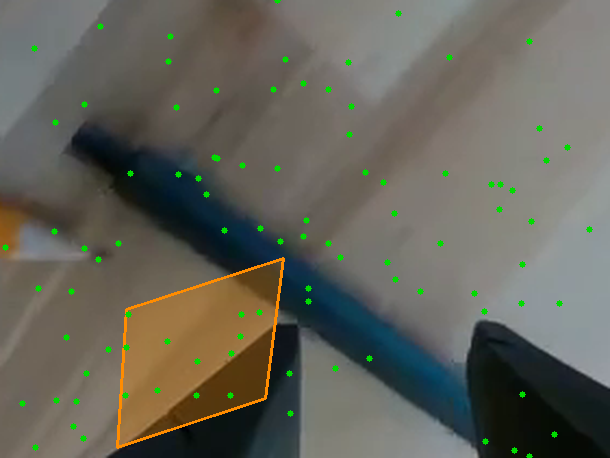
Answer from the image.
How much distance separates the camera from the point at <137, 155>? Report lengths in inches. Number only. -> 4.6
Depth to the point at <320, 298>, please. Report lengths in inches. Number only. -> 5.2
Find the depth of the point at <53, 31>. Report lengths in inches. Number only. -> 4.3
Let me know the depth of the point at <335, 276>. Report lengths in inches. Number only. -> 5.2
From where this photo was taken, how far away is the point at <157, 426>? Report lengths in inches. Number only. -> 2.8
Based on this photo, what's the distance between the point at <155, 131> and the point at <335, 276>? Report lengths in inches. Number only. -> 1.6
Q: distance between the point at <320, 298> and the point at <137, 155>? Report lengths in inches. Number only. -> 1.6
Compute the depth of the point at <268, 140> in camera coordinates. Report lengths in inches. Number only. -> 4.8
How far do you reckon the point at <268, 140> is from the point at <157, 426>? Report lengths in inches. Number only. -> 2.4
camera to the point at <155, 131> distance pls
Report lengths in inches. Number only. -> 4.6
